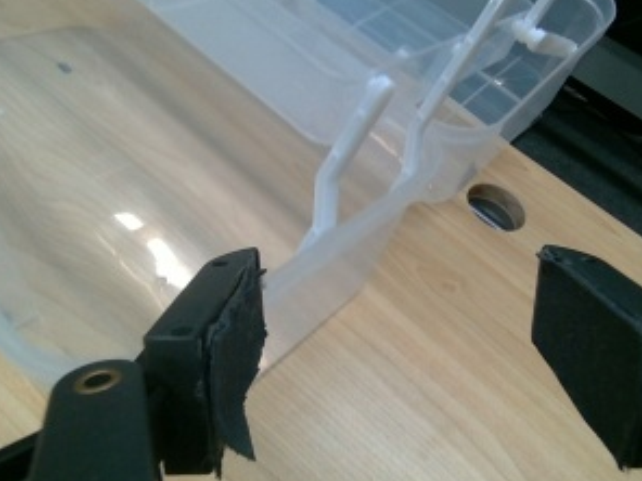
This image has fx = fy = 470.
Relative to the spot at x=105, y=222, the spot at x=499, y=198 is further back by 9.8cm.
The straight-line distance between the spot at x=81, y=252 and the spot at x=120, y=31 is 21.6cm.
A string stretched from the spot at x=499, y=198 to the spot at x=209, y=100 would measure 24.0cm.
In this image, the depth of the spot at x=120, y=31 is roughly 39.1cm.
